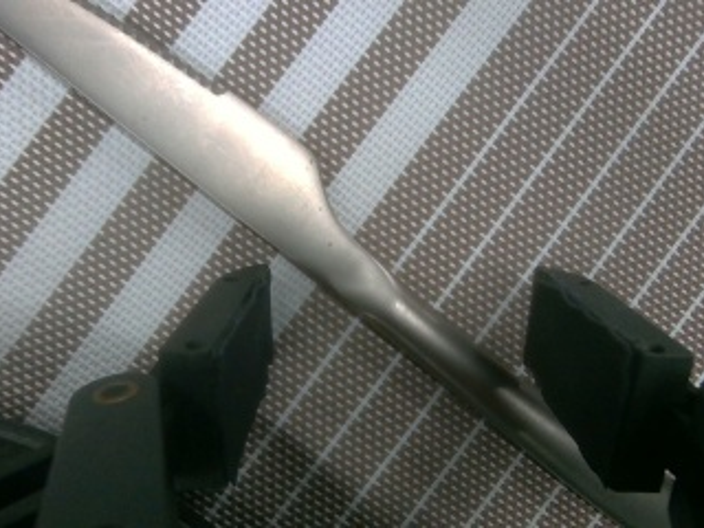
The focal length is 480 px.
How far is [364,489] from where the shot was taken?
4.48 inches

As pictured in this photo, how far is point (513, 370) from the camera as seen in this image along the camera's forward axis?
0.114 meters

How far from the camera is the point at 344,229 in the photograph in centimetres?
10.9

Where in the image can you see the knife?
[254, 179]

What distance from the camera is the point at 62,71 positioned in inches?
4.09

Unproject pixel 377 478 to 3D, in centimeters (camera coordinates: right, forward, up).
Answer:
(0.6, 11.4, -5.1)

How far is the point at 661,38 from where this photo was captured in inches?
4.43

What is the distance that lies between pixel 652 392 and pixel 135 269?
3.97 inches

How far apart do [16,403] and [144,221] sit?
50 mm

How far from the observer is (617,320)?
71mm

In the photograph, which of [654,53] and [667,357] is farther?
[654,53]

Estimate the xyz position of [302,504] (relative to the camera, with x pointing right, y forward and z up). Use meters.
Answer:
(-0.012, 0.113, -0.057)

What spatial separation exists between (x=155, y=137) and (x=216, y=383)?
6.5cm

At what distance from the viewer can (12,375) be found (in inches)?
4.22

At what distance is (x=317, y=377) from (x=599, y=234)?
7.6cm

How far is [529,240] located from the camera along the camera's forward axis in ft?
0.373

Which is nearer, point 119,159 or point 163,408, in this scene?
point 163,408

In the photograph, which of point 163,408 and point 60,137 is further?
point 60,137
